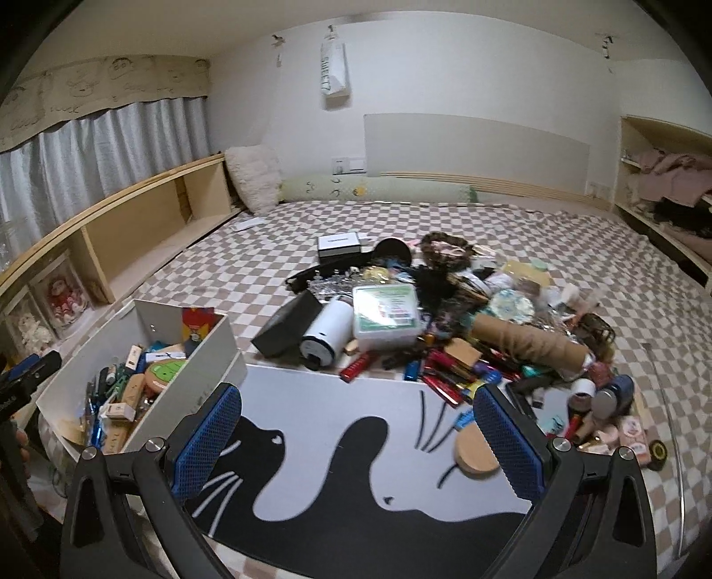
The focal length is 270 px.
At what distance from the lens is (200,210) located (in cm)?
109.9

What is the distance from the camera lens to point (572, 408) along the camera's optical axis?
0.300 meters

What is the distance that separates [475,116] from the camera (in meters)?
0.942

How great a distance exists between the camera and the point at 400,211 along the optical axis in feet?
3.359

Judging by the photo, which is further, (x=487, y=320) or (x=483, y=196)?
(x=483, y=196)

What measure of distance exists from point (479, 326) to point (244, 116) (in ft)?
4.836

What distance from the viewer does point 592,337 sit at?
13.18 inches

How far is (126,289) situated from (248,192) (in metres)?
0.655

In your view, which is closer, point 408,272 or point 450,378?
point 450,378

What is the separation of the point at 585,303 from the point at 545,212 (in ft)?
2.667

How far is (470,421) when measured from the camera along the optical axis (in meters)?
0.319

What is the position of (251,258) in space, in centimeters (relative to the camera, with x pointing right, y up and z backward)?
(-32.3, 14.7, -78.1)

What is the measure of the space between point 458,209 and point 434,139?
1.241 ft

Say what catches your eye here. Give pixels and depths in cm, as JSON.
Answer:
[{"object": "bed", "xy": [231, 271], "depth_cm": 72.0}, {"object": "white container", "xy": [186, 378], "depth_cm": 28.6}, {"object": "fluffy pillow", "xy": [253, 182], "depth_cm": 103.2}, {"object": "black cat", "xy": [338, 449], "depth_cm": 31.2}]

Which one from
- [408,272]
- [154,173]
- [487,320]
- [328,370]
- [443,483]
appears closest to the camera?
[443,483]

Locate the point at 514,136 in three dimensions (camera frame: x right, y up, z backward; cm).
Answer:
(72.7, 79.1, -94.9)

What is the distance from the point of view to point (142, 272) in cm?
70.2

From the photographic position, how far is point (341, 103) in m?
1.027
